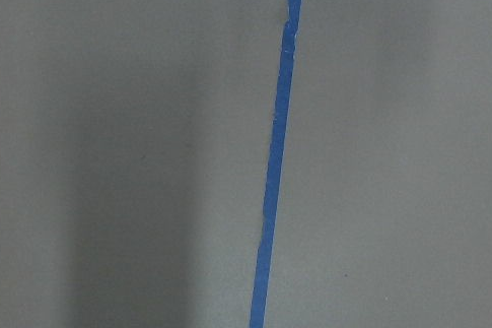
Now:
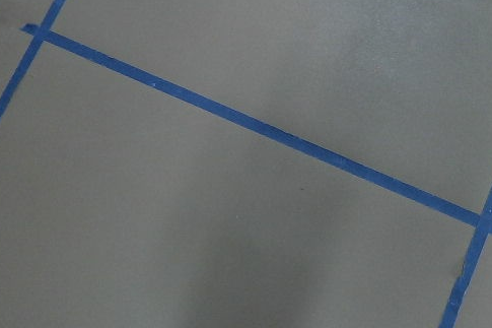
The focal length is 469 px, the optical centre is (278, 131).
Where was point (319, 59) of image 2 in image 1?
out of view
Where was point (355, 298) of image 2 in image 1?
[186, 77]
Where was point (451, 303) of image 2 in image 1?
[285, 51]
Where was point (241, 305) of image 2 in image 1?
[70, 123]
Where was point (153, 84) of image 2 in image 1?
out of view
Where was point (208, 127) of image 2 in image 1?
out of view
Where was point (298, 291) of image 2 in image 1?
[125, 90]
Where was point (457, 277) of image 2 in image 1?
[284, 23]
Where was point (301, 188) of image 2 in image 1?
out of view
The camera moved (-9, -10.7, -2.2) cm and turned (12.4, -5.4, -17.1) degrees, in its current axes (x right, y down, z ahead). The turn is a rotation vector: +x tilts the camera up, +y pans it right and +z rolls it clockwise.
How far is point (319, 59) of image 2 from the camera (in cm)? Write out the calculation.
In image 1: out of view, so can't triangulate
Estimated depth ≈ 39.2 cm
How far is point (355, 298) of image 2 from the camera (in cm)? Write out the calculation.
In image 1: (186, 77)
Lens distortion: small
Without the rotation = (186, 77) rotated by (-12.4, 5.4, 17.1) degrees = (236, 160)
Disparity in y = 160 - 298 = -138 px
Pixels from centre = 160 - 131 = 29 px
Depth = (focal length × move down - pixels from centre × move ahead) / disparity = (469 × (-10.7) - 29 × (-2.2)) / (-138) = (-5018.3 - (-63.8)) / (-138) = -4954.5 / (-138) = 35.9 cm
